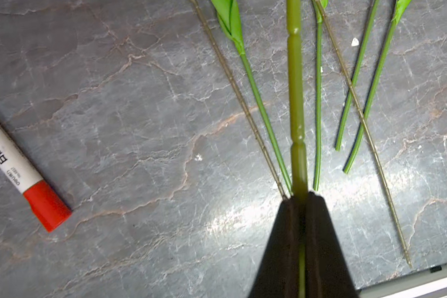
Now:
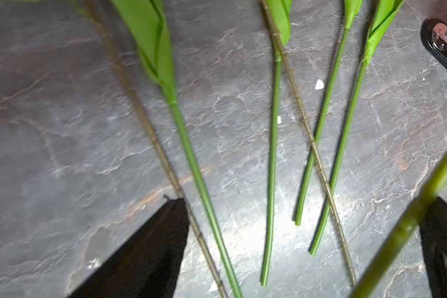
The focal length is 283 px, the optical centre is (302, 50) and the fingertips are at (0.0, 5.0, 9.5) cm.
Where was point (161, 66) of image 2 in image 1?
[233, 28]
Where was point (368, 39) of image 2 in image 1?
[397, 2]
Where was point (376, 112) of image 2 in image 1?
[409, 66]
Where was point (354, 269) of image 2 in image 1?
[390, 192]
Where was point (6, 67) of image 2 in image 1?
[142, 31]
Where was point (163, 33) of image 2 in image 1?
[234, 5]
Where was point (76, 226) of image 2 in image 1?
[187, 132]
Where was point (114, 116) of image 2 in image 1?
[205, 63]
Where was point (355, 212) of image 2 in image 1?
[388, 147]
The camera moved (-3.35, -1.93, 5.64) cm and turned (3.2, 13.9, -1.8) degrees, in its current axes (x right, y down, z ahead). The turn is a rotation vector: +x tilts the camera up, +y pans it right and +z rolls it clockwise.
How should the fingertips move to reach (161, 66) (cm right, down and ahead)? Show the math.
Same point in image 1: (233, 28)
Lens distortion: small, but non-square pixels can throw off triangulation
Depth by eye ≈ 19.4 cm
Right of the camera = (x − centre x) × depth ÷ focal length = (161 − 302) × 19.4 ÷ 283 = -9.7 cm
Down from the camera = (y − centre y) × depth ÷ focal length = (66 − 50) × 19.4 ÷ 283 = 1.1 cm
From the fingertips = (right, down, depth) − fingertips = (-9.7, 1.1, 19.4) − (0.0, 5.0, 9.5) = (-9.7, -3.9, 9.9) cm
Is that point where the fingertips would close? no
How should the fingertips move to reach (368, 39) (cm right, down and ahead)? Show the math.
Same point in image 1: (397, 2)
Lens distortion: small
With the camera's turn undone = (397, 2) rotated by (-3.2, -13.9, 1.8) degrees = (326, 22)
Shift in x = 326 − 368 = -42 px
Pixels from centre = 326 − 302 = 24 px
Depth = (focal length × move right − pixels from centre × move ahead) ÷ shift = (283 × (-3.35) − 24 × 5.64) ÷ (-42) = (-948.05 − 135.36) ÷ (-42) = -1083.41 ÷ (-42) = 25.8 cm
Right of the camera = (x − centre x) × depth ÷ focal length = (368 − 302) × 25.8 ÷ 283 = 6.0 cm
Down from the camera = (y − centre y) × depth ÷ focal length = (39 − 50) × 25.8 ÷ 283 = -1.0 cm
From the fingertips = (right, down, depth) − fingertips = (6.0, -1.0, 25.8) − (0.0, 5.0, 9.5) = (6.0, -6.0, 16.3) cm
Is that point where the fingertips would close? no
